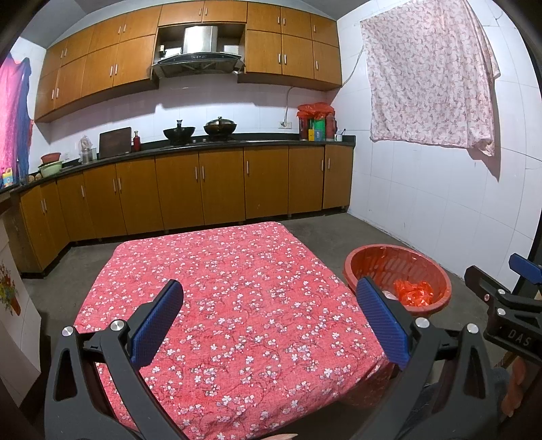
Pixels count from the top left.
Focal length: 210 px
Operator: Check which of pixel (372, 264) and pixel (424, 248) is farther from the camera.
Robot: pixel (424, 248)
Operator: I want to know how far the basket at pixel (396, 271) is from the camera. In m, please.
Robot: 0.51 meters
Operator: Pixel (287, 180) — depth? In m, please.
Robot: 1.89 meters
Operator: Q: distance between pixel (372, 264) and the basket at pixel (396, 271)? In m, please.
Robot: 0.08 meters
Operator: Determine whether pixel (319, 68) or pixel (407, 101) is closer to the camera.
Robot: pixel (407, 101)
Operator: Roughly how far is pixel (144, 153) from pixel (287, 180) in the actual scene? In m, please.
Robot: 1.28 meters
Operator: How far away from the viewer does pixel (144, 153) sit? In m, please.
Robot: 1.41 meters
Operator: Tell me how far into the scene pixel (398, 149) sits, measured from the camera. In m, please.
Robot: 1.43 meters
